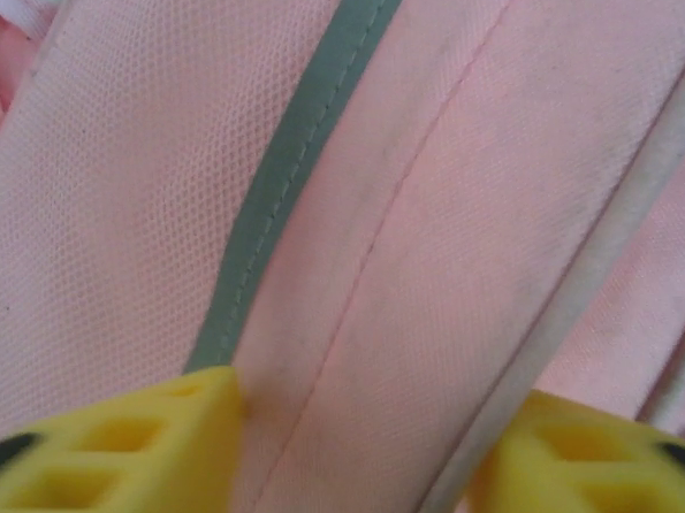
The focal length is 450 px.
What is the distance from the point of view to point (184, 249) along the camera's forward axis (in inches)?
4.05

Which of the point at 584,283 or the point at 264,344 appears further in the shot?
the point at 264,344

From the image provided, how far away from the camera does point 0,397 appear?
116 millimetres

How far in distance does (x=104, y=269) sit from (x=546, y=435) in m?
0.102

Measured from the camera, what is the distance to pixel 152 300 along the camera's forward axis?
0.349ft

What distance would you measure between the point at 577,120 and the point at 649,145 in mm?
11

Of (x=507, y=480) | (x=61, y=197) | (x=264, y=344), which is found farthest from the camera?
(x=61, y=197)

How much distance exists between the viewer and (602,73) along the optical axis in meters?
0.072

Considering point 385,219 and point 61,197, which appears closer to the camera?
point 385,219

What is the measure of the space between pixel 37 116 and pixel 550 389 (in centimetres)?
14.4

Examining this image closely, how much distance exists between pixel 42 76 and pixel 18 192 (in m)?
0.031

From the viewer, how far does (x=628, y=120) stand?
69 mm

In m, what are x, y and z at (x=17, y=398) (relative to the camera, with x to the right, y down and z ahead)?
(-0.084, 0.037, 0.115)

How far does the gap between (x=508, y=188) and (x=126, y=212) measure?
8.7 cm

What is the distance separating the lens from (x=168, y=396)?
77mm

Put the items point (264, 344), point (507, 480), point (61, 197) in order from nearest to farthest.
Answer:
point (507, 480), point (264, 344), point (61, 197)

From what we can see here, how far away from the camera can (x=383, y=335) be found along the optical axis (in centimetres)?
7.9

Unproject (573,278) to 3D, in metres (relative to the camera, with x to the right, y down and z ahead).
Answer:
(0.036, 0.003, 0.068)

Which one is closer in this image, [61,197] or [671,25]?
[671,25]

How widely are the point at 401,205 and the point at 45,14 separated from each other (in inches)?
4.73

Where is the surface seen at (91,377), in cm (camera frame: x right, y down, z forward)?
(-6.2, 3.0, 11.0)

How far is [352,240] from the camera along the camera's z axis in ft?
0.272

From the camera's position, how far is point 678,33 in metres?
0.068
